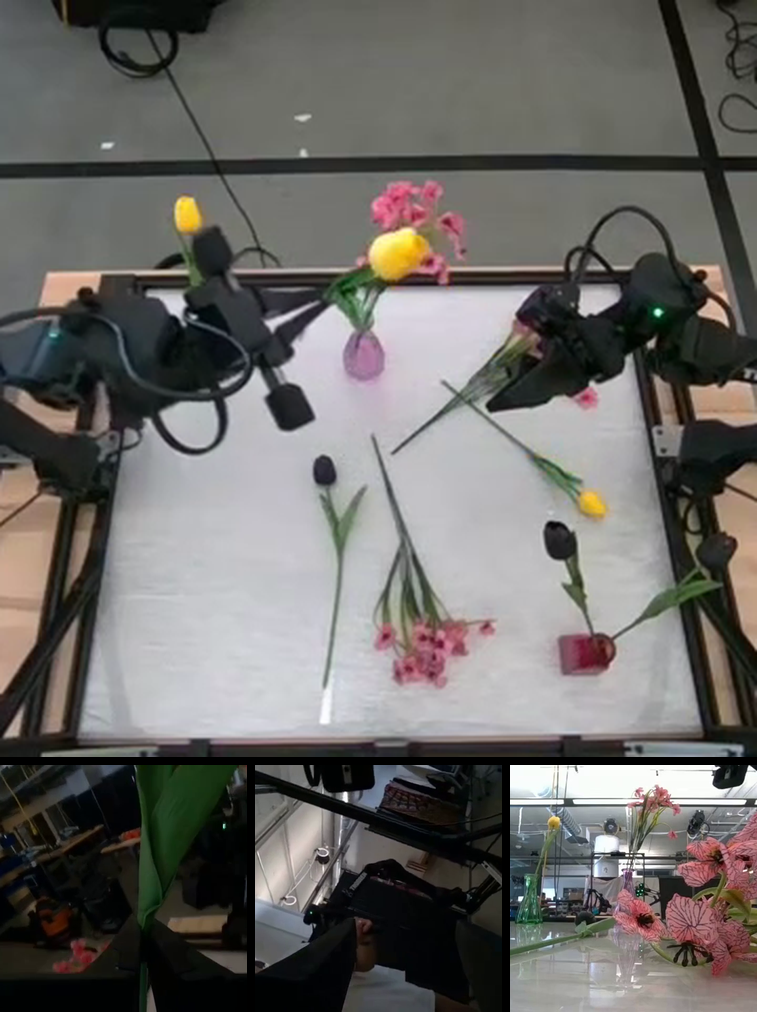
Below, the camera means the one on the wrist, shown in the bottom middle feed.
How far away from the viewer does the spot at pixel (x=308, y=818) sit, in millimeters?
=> 4165 mm
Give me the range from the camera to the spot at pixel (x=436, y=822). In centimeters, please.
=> 375.2 cm
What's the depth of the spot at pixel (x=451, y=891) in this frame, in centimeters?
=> 90.5 cm
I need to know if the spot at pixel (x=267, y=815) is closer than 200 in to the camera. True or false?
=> true
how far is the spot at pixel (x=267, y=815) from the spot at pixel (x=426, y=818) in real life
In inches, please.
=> 95.2 in
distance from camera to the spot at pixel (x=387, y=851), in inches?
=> 217.7 in
